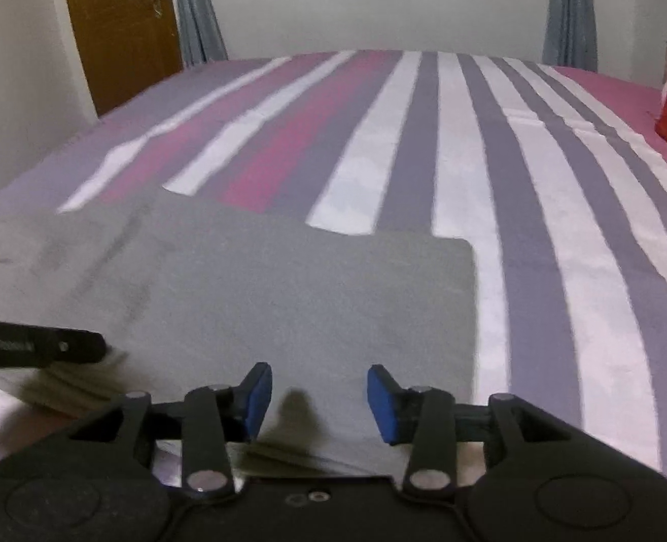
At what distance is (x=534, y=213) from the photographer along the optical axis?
301 millimetres

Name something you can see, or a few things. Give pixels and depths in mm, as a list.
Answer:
- pants [289,294]: 245 mm
- bed sheet [532,243]: 271 mm
- wooden door [122,15]: 1541 mm

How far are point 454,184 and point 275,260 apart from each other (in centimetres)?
19.1

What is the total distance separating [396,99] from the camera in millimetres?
570

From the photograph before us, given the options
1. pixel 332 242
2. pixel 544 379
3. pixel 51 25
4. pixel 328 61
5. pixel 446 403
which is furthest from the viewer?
pixel 51 25

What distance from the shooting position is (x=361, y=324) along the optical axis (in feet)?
0.731

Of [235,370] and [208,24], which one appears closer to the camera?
[235,370]

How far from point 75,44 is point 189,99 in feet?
6.358

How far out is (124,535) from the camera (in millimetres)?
37

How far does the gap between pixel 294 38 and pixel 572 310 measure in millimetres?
1856

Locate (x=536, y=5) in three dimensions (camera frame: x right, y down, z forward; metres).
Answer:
(0.957, -1.245, 1.232)

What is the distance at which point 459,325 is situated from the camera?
0.216m

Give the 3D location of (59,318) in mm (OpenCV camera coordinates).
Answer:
(-227, 37, 249)

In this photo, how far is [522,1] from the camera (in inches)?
48.98

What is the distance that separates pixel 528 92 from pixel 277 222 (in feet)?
2.017

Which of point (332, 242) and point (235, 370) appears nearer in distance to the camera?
point (235, 370)

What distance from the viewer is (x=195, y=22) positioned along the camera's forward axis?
146.3 centimetres

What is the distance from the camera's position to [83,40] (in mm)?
1651
